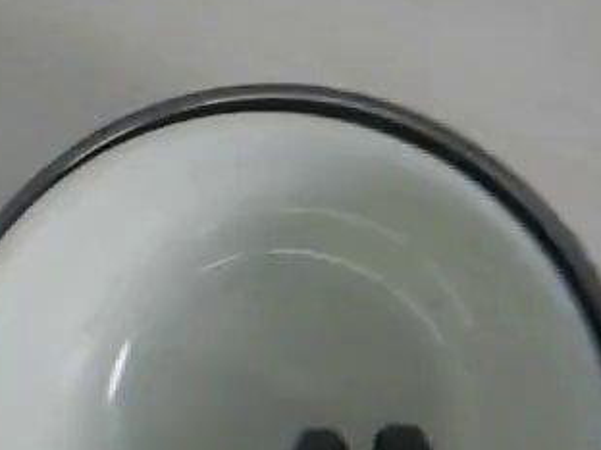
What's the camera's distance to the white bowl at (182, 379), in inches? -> 8.9 in
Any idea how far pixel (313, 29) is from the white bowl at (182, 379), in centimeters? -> 10.7 cm
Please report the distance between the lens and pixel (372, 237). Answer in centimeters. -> 20.8 cm
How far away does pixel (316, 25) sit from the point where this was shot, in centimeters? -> 27.0 cm
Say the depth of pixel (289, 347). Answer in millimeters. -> 230 mm
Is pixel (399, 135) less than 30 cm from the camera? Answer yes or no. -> yes
